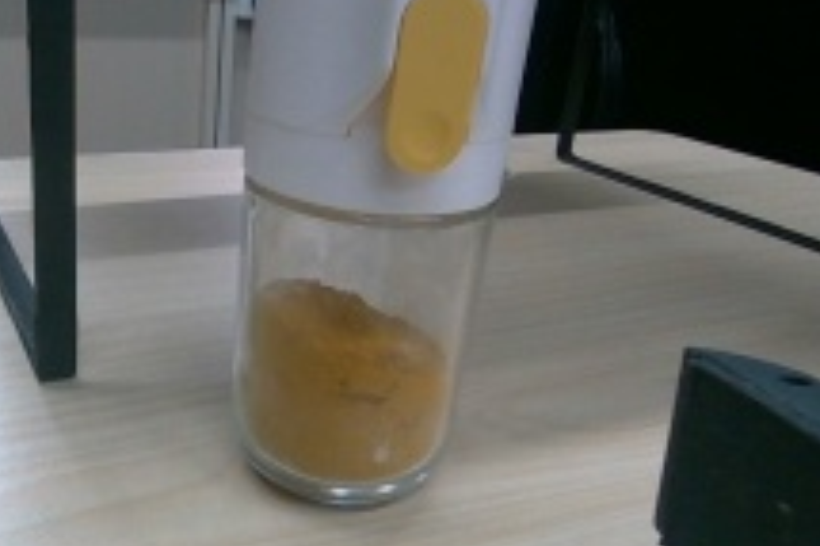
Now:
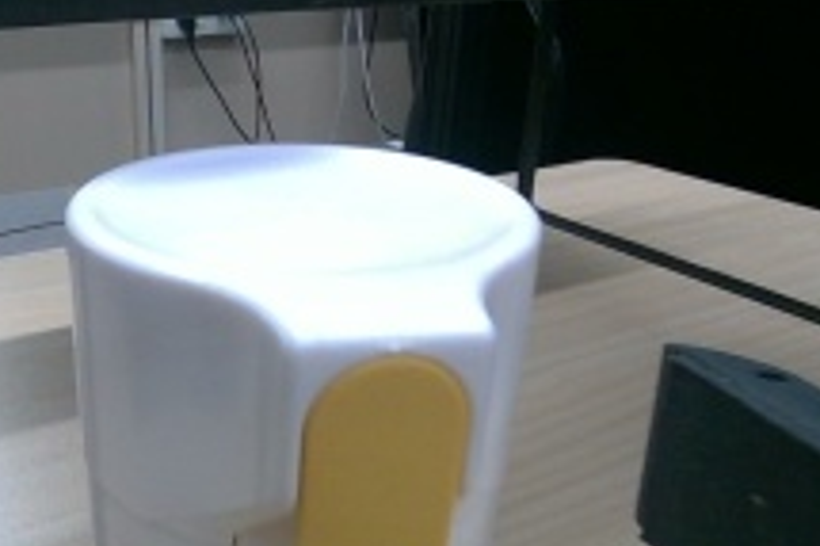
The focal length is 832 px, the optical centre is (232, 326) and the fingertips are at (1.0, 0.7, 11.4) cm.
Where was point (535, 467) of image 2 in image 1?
[548, 308]
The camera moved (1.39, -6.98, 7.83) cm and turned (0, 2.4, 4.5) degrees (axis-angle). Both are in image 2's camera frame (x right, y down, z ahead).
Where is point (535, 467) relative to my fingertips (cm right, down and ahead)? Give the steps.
Same point in image 1: (548, 308)
Lens distortion: small
With the camera's turn undone = (548, 308) rotated by (0, -2.4, -4.5) degrees = (506, 285)
Shift in y = 285 − 467 = -182 px
Pixels from centre = 285 − 326 = -41 px
Depth = (focal length × move down − pixels from centre × move ahead) ÷ shift = (832 × (-6.98) − (-41) × 7.83) ÷ (-182) = (-5807.36 − (-321.03)) ÷ (-182) = -5486.33 ÷ (-182) = 30.1 cm
Right of the camera = (x − centre x) × depth ÷ focal length = (535 − 232) × 30.1 ÷ 832 = 11.0 cm
Down from the camera = (y − centre y) × depth ÷ focal length = (467 − 326) × 30.1 ÷ 832 = 5.1 cm
From the fingertips = (right, down, depth) − fingertips = (11.0, 5.1, 30.1) − (1.0, 0.7, 11.4) = (10.0, 4.4, 18.7) cm
Between the fingers? no
